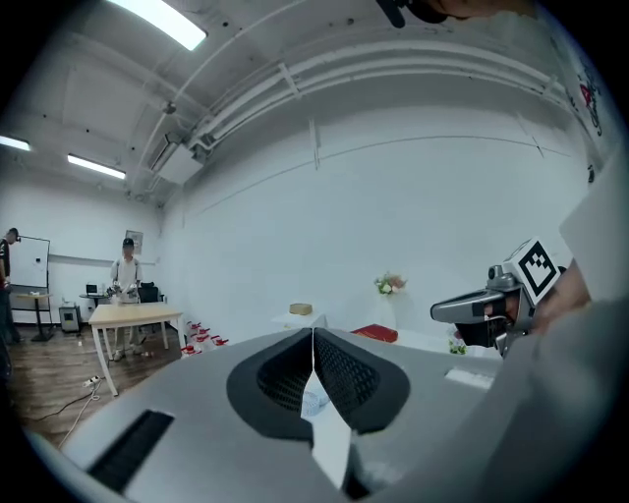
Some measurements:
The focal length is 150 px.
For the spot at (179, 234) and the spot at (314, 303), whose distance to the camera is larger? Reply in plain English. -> The spot at (179, 234) lies farther out.
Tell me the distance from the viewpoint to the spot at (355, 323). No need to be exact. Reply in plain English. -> Its depth is about 103 cm.
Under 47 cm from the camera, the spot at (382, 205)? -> No
